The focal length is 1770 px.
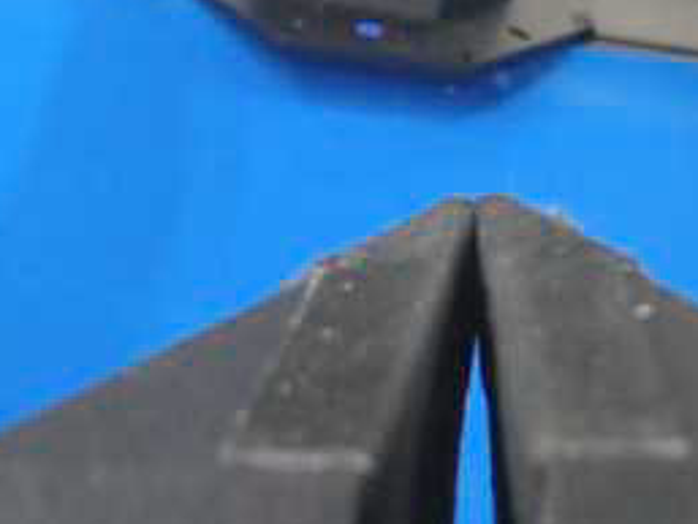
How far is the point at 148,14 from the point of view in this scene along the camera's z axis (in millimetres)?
770

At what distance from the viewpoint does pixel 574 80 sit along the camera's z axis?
2.555ft

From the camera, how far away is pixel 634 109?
0.765 metres

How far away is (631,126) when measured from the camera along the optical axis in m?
0.754
